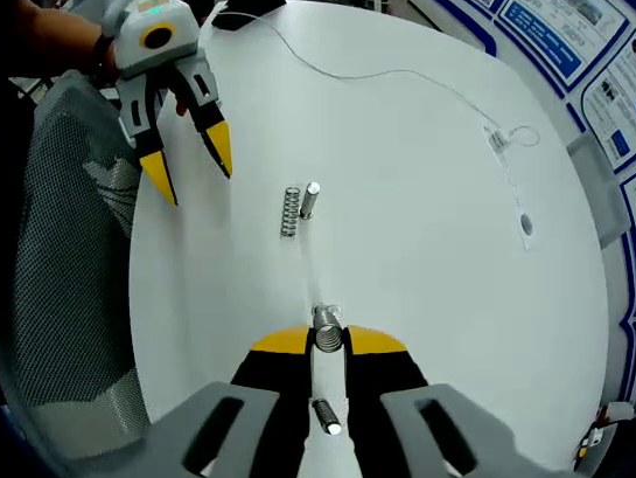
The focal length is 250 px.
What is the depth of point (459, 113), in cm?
41.0
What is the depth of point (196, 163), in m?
0.257
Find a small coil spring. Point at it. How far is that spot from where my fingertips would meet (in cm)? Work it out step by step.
Where the fingertips would meet: at (337, 325), depth ≈ 12.5 cm
Small coil spring: at (291, 212), depth ≈ 25.8 cm
Ahead = object depth − fingertip depth = 25.8 − 12.5 = 13.3 cm
Right of the fingertips ≈ -4.5 cm
Down from the fingertips ≈ -6.2 cm
Total distance = √(ahead² + right² + down²) = √(13.3² + (-4.5)² + (-6.2)²) = 15.3 cm
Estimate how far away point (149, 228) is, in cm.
21.7
